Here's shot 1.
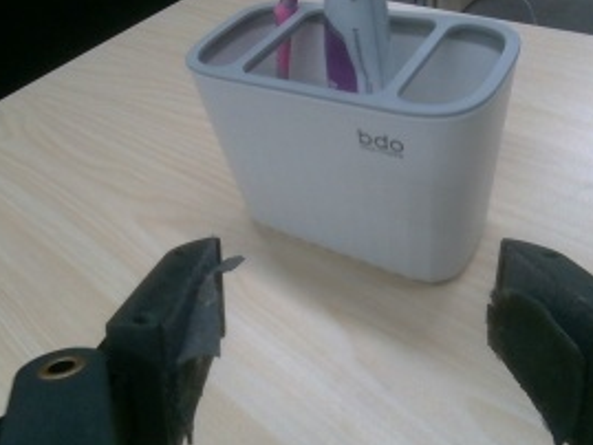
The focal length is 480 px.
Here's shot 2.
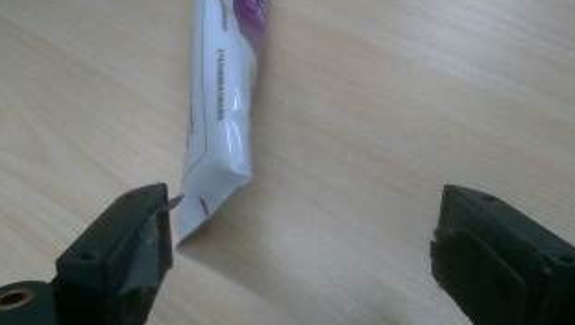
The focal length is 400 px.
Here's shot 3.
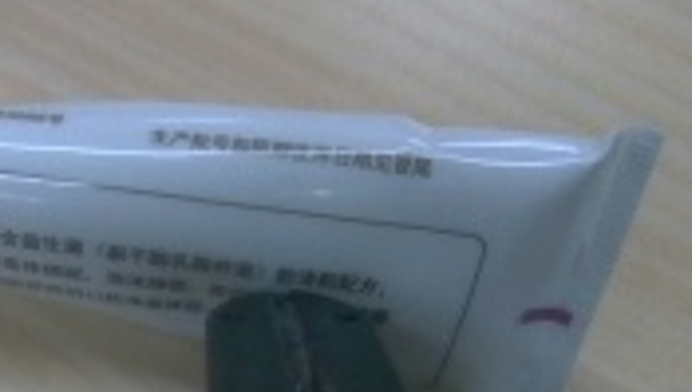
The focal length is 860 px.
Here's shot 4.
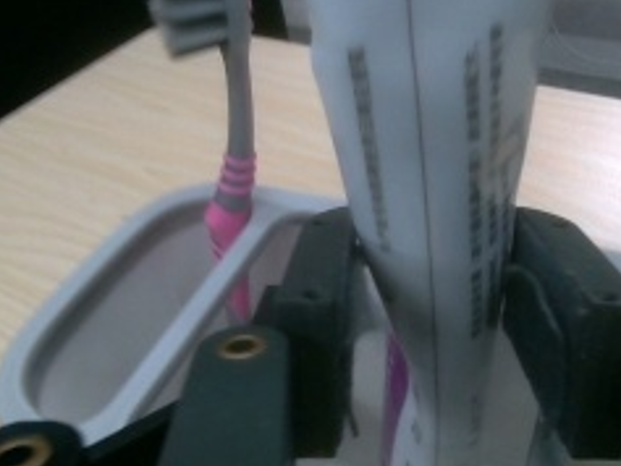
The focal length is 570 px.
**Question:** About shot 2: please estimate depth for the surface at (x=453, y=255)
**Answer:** approximately 9 centimeters

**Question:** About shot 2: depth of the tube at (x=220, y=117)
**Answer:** approximately 12 centimeters

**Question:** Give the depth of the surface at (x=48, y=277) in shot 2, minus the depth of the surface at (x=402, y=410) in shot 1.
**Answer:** -8 centimeters

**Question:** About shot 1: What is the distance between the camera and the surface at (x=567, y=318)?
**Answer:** approximately 7 centimeters

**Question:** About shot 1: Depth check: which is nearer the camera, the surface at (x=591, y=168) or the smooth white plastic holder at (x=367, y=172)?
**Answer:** the smooth white plastic holder at (x=367, y=172)

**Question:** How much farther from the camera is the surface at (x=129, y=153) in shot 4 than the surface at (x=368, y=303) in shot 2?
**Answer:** 26 centimeters

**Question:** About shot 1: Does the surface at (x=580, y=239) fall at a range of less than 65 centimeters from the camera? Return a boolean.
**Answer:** true

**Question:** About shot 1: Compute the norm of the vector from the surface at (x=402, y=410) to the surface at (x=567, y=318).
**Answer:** approximately 16 centimeters

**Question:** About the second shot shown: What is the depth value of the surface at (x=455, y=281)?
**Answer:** approximately 9 centimeters

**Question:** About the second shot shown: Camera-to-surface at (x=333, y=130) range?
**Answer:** approximately 17 centimeters

